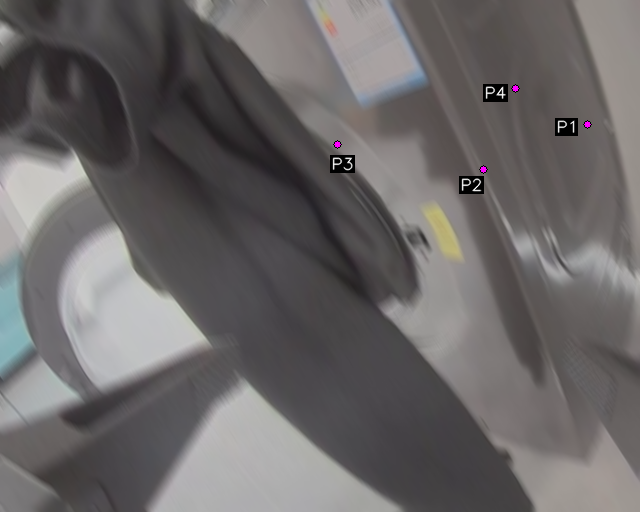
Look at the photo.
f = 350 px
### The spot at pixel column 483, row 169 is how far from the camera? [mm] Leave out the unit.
212

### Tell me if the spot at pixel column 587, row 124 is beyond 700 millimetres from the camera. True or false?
False

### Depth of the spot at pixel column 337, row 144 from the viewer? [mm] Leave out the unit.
310

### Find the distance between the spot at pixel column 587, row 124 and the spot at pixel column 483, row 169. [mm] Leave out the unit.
269

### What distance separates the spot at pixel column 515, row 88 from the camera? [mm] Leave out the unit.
228

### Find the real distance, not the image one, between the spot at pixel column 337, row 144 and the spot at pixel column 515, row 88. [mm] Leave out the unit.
164

